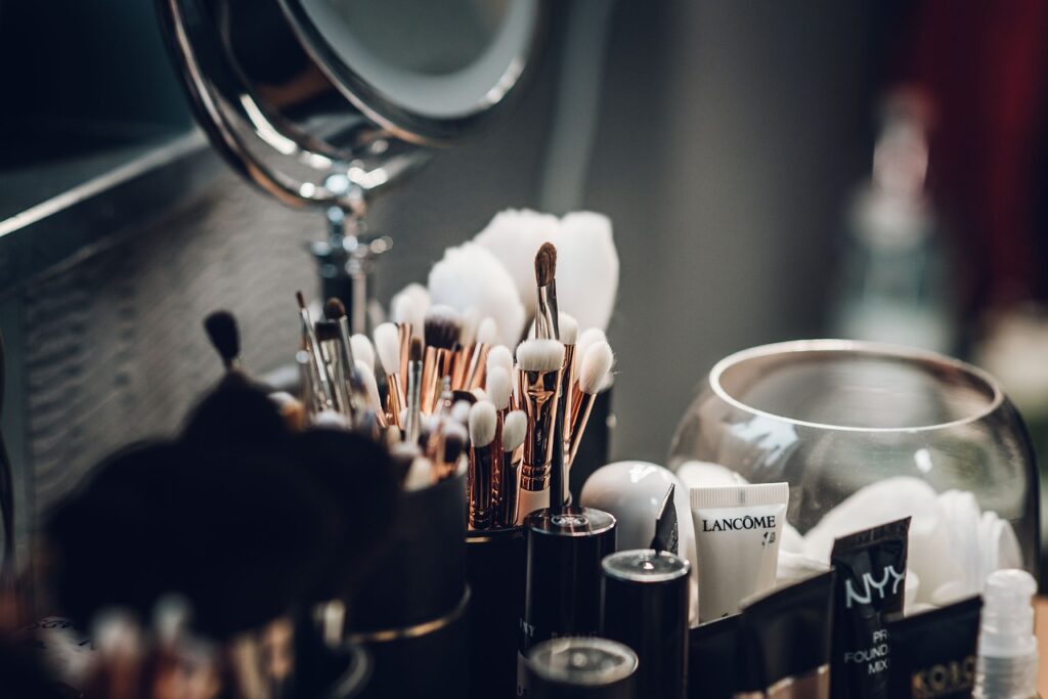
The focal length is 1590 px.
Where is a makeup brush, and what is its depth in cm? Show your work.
Position in the image: (565, 403)
Endpoints: (561, 503), (567, 313)
Size in pixels = sqrt((567 - 561)^2 + (503 - 313)^2) = 190 px
Real size: about 7.1 cm
Distance from the camera = focal length * real size / size in pixels = 1590 * 7.1 / 190 = 59.4 cm
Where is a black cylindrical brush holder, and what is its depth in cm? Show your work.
Position in the image: (418, 562)
Endpoints: (378, 628), (464, 472)
Size in pixels = sqrt((464 - 378)^2 + (628 - 472)^2) = 178 px
Real size: about 6.0 cm
Distance from the camera = focal length * real size / size in pixels = 1590 * 6.0 / 178 = 53.6 cm
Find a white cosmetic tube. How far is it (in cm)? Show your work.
Position in the image: (736, 542)
Endpoints: (716, 618), (751, 484)
Size in pixels = sqrt((751 - 716)^2 + (618 - 484)^2) = 138 px
Real size: about 5.4 cm
Distance from the camera = focal length * real size / size in pixels = 1590 * 5.4 / 138 = 62.2 cm
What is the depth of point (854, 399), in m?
0.734
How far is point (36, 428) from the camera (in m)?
0.712
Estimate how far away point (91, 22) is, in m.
0.844
